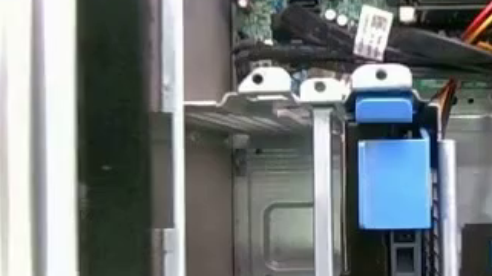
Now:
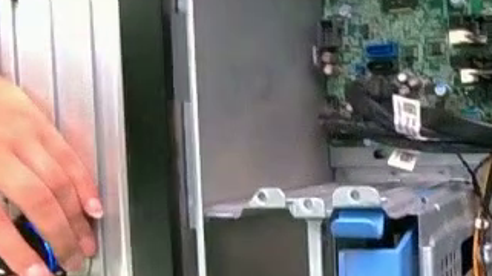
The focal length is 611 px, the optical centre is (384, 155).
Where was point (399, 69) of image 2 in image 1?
[322, 9]
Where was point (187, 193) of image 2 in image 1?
[162, 69]
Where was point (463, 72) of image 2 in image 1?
[402, 10]
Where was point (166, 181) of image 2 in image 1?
[138, 47]
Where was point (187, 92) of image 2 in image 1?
out of view
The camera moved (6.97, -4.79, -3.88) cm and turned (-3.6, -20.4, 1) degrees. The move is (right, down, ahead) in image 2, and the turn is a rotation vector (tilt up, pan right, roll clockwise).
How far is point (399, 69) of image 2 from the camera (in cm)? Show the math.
Match in image 1: (322, 9)
Lens distortion: small
With the camera's turn undone = (322, 9) rotated by (3.6, 20.4, -1) degrees = (541, -38)
Disparity in x = 541 - 399 = 142 px
Pixels from centre = 541 - 384 = 157 px
Depth = (focal length × move right - pixels from centre × move ahead) / disparity = (611 × 6.97 - 157 × (-3.88)) / 142 = (4258.67 - (-609.16)) / 142 = 4867.83 / 142 = 34.3 cm
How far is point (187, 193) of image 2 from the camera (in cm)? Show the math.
Match in image 1: (162, 69)
Lens distortion: small
With the camera's turn undone = (162, 69) rotated by (3.6, 20.4, -1) degrees = (386, 37)
Disparity in x = 386 - 187 = 199 px
Pixels from centre = 386 - 384 = 2 px
Depth = (focal length × move right - pixels from centre × move ahead) / disparity = (611 × 6.97 - 2 × (-3.88)) / 199 = (4258.67 - (-7.76)) / 199 = 4266.43 / 199 = 21.4 cm
